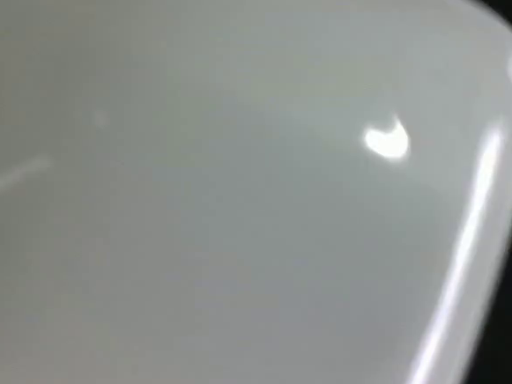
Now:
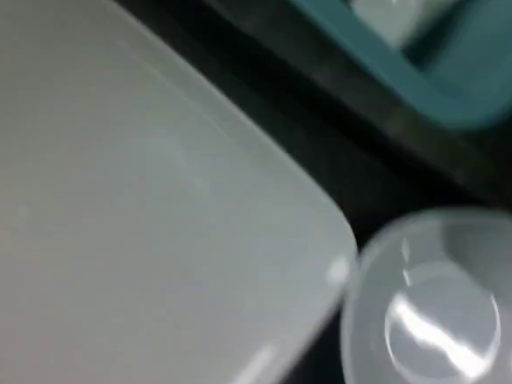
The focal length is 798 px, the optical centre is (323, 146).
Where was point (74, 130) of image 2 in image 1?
[190, 12]
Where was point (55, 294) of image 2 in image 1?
[217, 183]
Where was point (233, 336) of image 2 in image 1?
[421, 181]
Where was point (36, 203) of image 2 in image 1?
[173, 94]
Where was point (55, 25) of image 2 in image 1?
out of view
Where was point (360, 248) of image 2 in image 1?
out of view
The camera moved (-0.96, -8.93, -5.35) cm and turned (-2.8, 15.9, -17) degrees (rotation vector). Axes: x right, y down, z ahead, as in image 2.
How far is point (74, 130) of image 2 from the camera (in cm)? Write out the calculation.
Match in image 1: (190, 12)
Lens distortion: small
Without the rotation = (190, 12) rotated by (2.8, -15.9, 17) degrees = (3, -112)
Shift in y = -112 - 130 = -242 px
Pixels from centre = -112 - 146 = -258 px
Depth = (focal length * move down - pixels from centre * move ahead) / shift = (798 * (-8.93) - (-258) * (-5.35)) / (-242) = (-7126.14 - 1380.3) / (-242) = -8506.44 / (-242) = 35.2 cm
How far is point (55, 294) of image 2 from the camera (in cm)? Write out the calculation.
Match in image 1: (217, 183)
Lens distortion: small
Without the rotation = (217, 183) rotated by (2.8, -15.9, 17) degrees = (-21, 76)
Shift in y = 76 - 294 = -218 px
Pixels from centre = 76 - 146 = -70 px
Depth = (focal length * move down - pixels from centre * move ahead) / shift = (798 * (-8.93) - (-70) * (-5.35)) / (-218) = (-7126.14 - 374.5) / (-218) = -7500.64 / (-218) = 34.4 cm
